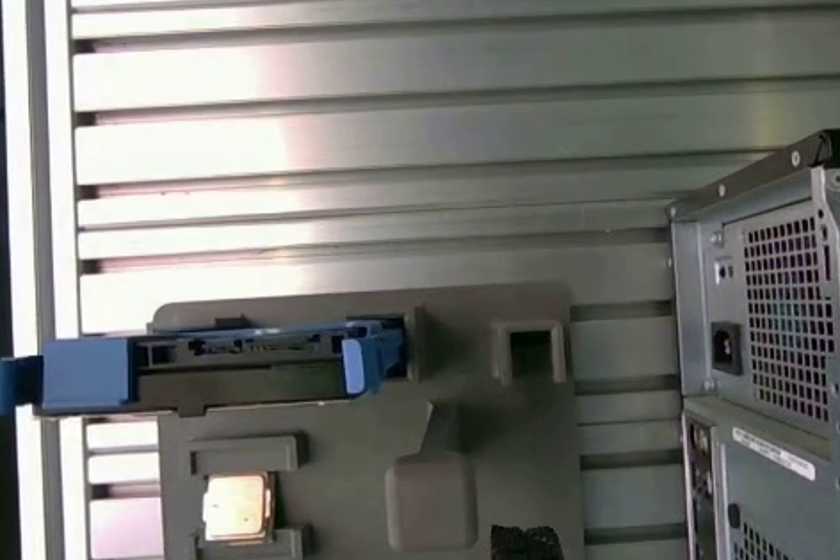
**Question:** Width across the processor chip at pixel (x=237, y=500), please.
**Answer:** ~3.4 centimetres

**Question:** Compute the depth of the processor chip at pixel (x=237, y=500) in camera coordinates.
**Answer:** ~35.3 centimetres

